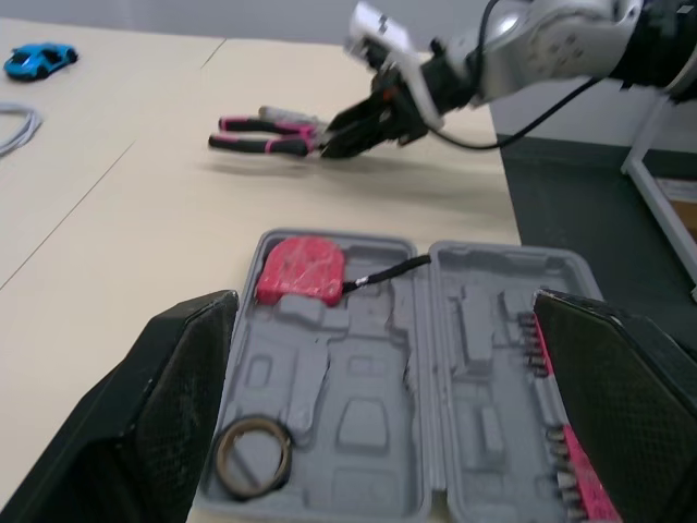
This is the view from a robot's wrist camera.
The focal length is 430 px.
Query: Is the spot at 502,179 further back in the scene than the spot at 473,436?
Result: yep
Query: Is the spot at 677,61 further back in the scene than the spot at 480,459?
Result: yep
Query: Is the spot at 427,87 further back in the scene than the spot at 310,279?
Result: yep
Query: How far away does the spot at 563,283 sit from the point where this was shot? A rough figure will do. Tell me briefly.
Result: Around 31 centimetres.
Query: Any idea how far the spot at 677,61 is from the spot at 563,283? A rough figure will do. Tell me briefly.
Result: Just about 17 centimetres.
